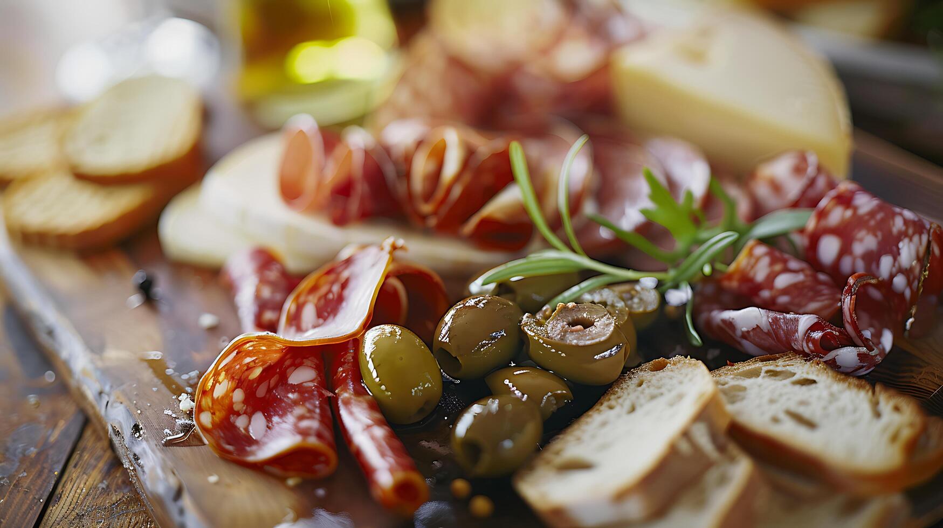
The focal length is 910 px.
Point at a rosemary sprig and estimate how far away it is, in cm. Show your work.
Position in the image: (664, 211)
Edge pixels: (469, 287), (803, 226)
Apparent span = √((803 - 469)² + (287 - 226)²) = 340 px
Physical span ≈ 9.3 cm
Depth = focal length · physical span / apparent span = 910 · 9.3 / 340 = 24.9 cm
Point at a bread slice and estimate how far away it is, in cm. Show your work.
Position in the image: (138, 133)
Edge pixels: (65, 153), (202, 115)
Apparent span = √((202 - 65)² + (153 - 115)²) = 142 px
Physical span ≈ 5.2 cm
Depth = focal length · physical span / apparent span = 910 · 5.2 / 142 = 33.3 cm
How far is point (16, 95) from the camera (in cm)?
41.0
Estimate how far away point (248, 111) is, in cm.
37.7
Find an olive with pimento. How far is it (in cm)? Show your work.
Position in the image: (577, 343)
Edge pixels: (521, 326), (627, 358)
Apparent span = √((627 - 521)² + (358 - 326)²) = 111 px
Physical span ≈ 2.7 cm
Depth = focal length · physical span / apparent span = 910 · 2.7 / 111 = 22.1 cm
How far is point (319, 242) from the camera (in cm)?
28.0
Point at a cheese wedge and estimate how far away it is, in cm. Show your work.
Position in the image: (288, 229)
Edge pixels: (172, 203), (514, 257)
Apparent span = √((514 - 172)² + (257 - 203)²) = 346 px
Physical span ≈ 11.1 cm
Depth = focal length · physical span / apparent span = 910 · 11.1 / 346 = 29.2 cm
